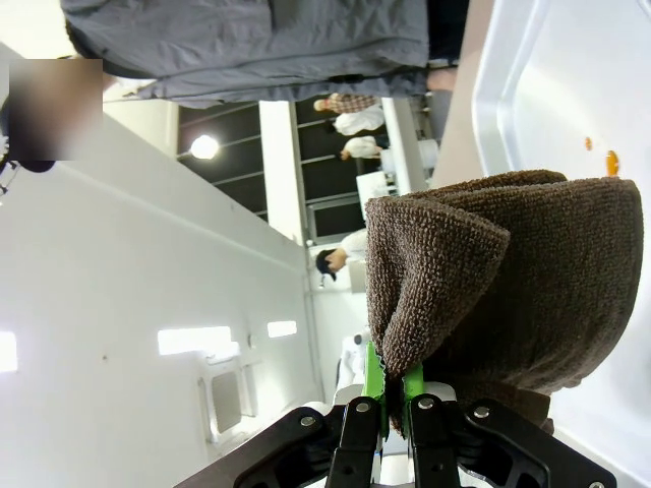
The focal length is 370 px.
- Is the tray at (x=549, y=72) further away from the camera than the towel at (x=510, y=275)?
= Yes.
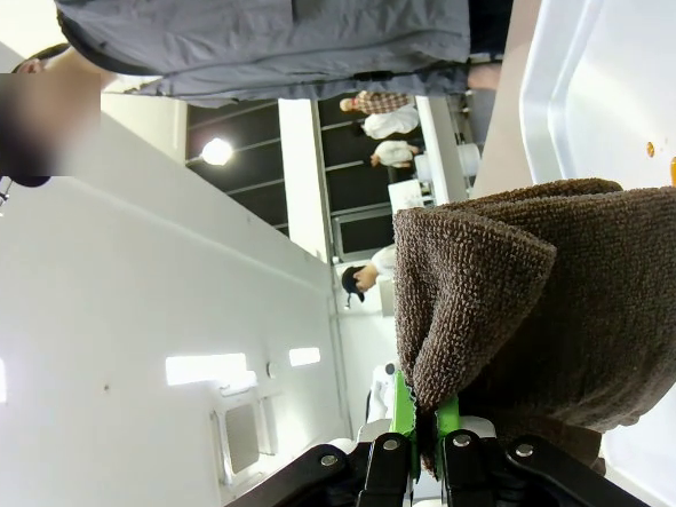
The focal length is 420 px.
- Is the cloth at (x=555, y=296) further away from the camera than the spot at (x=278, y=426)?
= No.
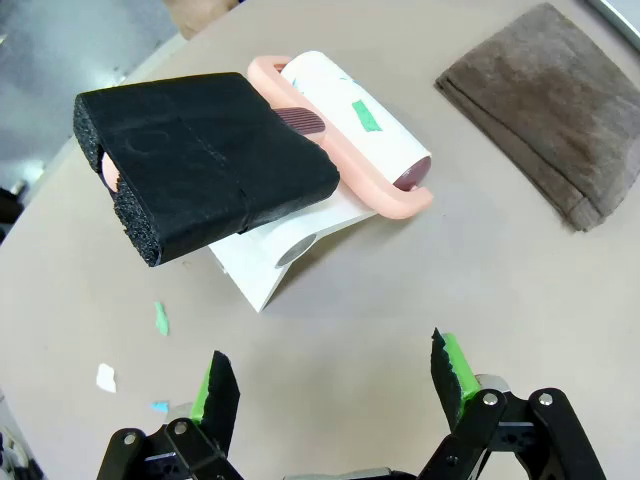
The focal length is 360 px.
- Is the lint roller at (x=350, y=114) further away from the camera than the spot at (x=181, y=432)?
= Yes.
